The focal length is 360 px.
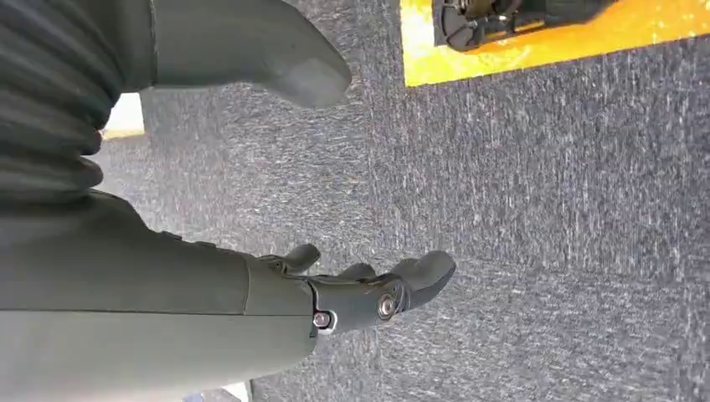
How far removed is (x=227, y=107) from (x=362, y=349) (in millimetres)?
702

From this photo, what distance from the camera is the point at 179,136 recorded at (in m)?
1.145

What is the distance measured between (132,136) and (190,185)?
0.405 meters

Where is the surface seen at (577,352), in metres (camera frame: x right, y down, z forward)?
(0.334, 0.224, 0.540)

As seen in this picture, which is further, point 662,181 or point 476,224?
point 476,224

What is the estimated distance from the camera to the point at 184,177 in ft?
3.842

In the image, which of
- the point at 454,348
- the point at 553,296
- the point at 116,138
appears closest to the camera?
the point at 553,296

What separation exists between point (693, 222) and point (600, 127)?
0.511 ft

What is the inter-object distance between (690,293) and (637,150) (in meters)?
0.191

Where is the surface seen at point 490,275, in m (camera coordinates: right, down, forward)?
(0.224, 0.121, 0.601)

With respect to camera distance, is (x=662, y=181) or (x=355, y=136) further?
(x=355, y=136)

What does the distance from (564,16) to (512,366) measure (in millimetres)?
534

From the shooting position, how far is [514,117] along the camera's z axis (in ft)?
1.762

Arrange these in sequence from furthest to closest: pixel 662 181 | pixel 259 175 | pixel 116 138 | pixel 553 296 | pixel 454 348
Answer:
1. pixel 116 138
2. pixel 259 175
3. pixel 454 348
4. pixel 553 296
5. pixel 662 181

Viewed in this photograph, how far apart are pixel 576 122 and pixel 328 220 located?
1.654 feet

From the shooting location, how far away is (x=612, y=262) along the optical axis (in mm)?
494

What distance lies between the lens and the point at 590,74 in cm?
47.1

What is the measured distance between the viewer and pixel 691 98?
41.9 centimetres

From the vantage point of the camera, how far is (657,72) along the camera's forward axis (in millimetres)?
432

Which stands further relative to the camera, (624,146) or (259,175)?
(259,175)

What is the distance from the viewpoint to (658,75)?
431 millimetres

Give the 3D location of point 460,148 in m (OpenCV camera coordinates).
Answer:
(0.172, -0.091, 0.597)

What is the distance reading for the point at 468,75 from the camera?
0.568 meters
